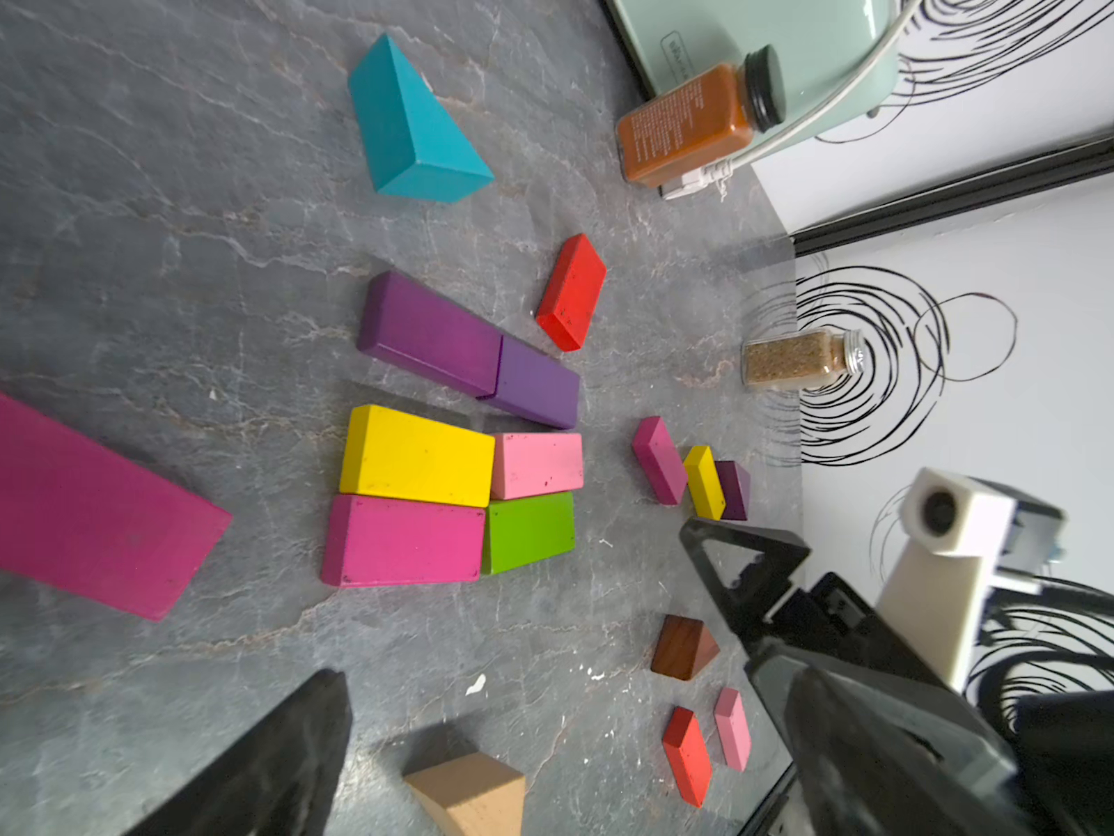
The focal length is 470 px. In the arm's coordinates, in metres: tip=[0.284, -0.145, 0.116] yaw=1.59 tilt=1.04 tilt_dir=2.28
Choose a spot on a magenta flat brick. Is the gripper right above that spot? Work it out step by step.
Magenta flat brick: pixel (401, 538)
Where the gripper would land: (313, 604)
Offset right in the picture ≈ 0.023 m
Offset up in the picture ≈ 0.020 m
Picture right, in the arm's axes = (cos(yaw), sin(yaw)) = (cos(1.59), sin(1.59)) = (-0.019, 1.000)
Picture up, in the arm's axes = (-sin(yaw), cos(yaw)) = (-1.000, -0.019)
Move = offset right * picture right + offset up * picture up = 0.023 * (-0.019, 1.000) + 0.020 * (-1.000, -0.019) = (-0.020, 0.023) m
New position = tip + move = (0.284, -0.145) + (-0.020, 0.023) = (0.264, -0.122) m
Length of the move = sqrt((-0.020)^2 + 0.023^2) = 0.030 m
Lined up (within 0.02 m)? 0.030 >= 0.02, so no
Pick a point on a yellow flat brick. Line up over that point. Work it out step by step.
Yellow flat brick: pixel (417, 455)
Where the gripper would land: (313, 604)
Offset right in the picture ≈ 0.029 m
Offset up in the picture ≈ 0.048 m
Picture right, in the arm's axes = (cos(yaw), sin(yaw)) = (cos(1.59), sin(1.59)) = (-0.019, 1.000)
Picture up, in the arm's axes = (-sin(yaw), cos(yaw)) = (-1.000, -0.019)
Move = offset right * picture right + offset up * picture up = 0.029 * (-0.019, 1.000) + 0.048 * (-1.000, -0.019) = (-0.049, 0.028) m
New position = tip + move = (0.284, -0.145) + (-0.049, 0.028) = (0.235, -0.117) m
Length of the move = sqrt((-0.049)^2 + 0.028^2) = 0.056 m
Lined up before the move (within 0.02 m)? 0.056 >= 0.02, so no
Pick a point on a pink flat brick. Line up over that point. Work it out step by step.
Pink flat brick: pixel (537, 465)
Where the gripper would land: (313, 604)
Offset right in the picture ≈ 0.097 m
Offset up in the picture ≈ 0.046 m
Picture right, in the arm's axes = (cos(yaw), sin(yaw)) = (cos(1.59), sin(1.59)) = (-0.019, 1.000)
Picture up, in the arm's axes = (-sin(yaw), cos(yaw)) = (-1.000, -0.019)
Move = offset right * picture right + offset up * picture up = 0.097 * (-0.019, 1.000) + 0.046 * (-1.000, -0.019) = (-0.048, 0.096) m
New position = tip + move = (0.284, -0.145) + (-0.048, 0.096) = (0.236, -0.049) m
Length of the move = sqrt((-0.048)^2 + 0.096^2) = 0.107 m
Lined up before the move (within 0.02 m)? 0.107 >= 0.02, so no
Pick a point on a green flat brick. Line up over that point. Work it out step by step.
Green flat brick: pixel (528, 530)
Where the gripper would land: (313, 604)
Offset right in the picture ≈ 0.091 m
Offset up in the picture ≈ 0.017 m
Picture right, in the arm's axes = (cos(yaw), sin(yaw)) = (cos(1.59), sin(1.59)) = (-0.019, 1.000)
Picture up, in the arm's axes = (-sin(yaw), cos(yaw)) = (-1.000, -0.019)
Move = offset right * picture right + offset up * picture up = 0.091 * (-0.019, 1.000) + 0.017 * (-1.000, -0.019) = (-0.019, 0.091) m
New position = tip + move = (0.284, -0.145) + (-0.019, 0.091) = (0.265, -0.054) m
Length of the move = sqrt((-0.019)^2 + 0.091^2) = 0.093 m
Lined up before the move (within 0.02 m)? 0.093 >= 0.02, so no
